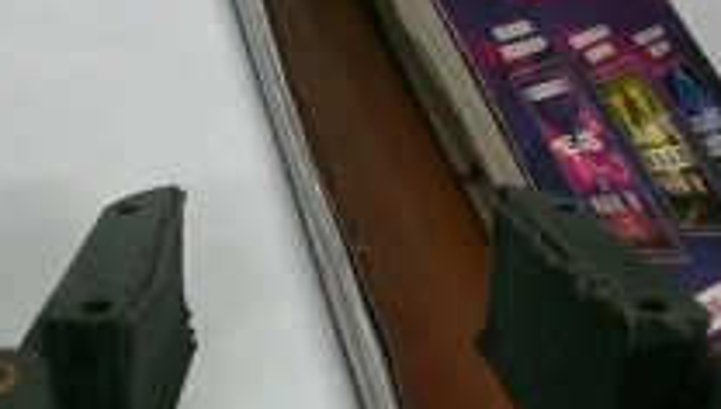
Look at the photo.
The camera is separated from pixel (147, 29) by 17.0 cm.
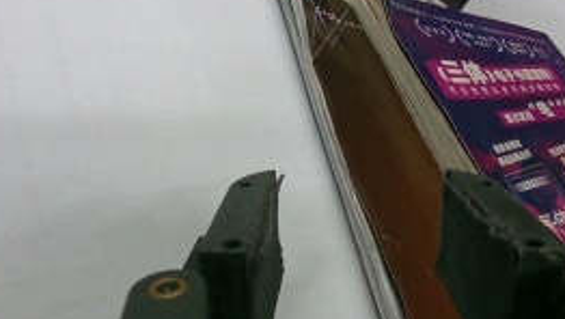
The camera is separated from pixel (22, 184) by 12.9 cm.
